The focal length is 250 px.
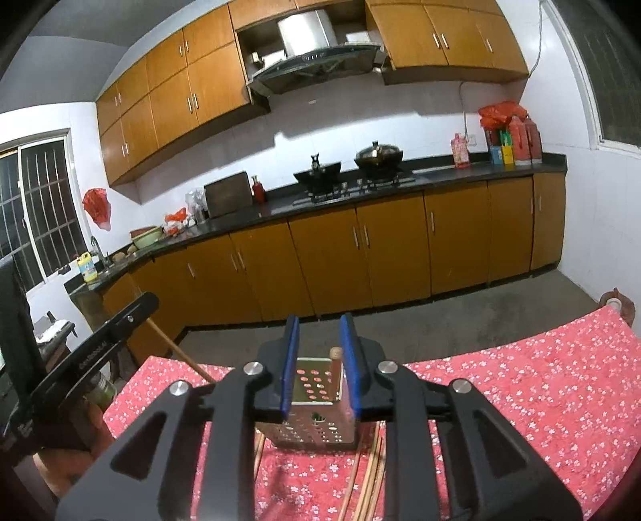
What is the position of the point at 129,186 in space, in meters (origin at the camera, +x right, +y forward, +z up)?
(-1.947, 1.882, 0.764)

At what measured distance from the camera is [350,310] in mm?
1538

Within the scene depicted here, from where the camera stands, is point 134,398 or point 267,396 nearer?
point 267,396

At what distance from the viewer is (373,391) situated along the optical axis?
72mm

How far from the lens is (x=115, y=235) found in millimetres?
1702

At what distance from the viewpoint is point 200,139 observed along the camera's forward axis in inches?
65.92

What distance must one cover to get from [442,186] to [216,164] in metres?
1.706

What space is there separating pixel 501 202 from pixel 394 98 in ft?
3.434

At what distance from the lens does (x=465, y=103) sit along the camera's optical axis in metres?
1.364

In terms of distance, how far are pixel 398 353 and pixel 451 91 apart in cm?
188.4

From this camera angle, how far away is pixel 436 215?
1227mm

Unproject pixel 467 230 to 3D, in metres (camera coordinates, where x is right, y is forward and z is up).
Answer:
(0.852, 1.231, 0.180)

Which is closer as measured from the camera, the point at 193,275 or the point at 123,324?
the point at 123,324

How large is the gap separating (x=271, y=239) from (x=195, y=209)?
0.961 meters

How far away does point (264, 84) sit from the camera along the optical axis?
1.248m

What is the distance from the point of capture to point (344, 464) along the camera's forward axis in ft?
0.804

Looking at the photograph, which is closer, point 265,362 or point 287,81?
point 265,362
